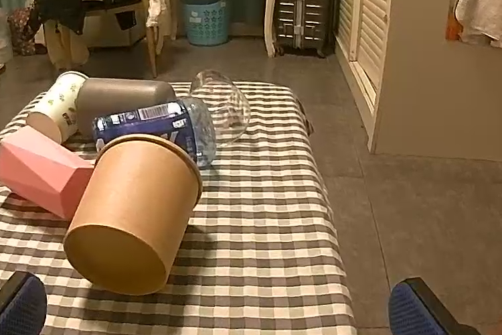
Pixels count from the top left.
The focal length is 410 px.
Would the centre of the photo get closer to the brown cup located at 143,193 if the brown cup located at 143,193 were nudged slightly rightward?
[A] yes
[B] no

[A]

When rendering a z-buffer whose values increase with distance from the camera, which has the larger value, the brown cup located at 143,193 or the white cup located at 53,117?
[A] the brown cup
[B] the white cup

[B]

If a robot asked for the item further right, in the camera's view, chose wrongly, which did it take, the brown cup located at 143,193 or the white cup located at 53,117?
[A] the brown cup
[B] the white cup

[B]

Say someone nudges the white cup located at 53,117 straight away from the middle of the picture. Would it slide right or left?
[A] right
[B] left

[B]

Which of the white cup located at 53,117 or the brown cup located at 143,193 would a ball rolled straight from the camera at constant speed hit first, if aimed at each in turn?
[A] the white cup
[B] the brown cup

[B]

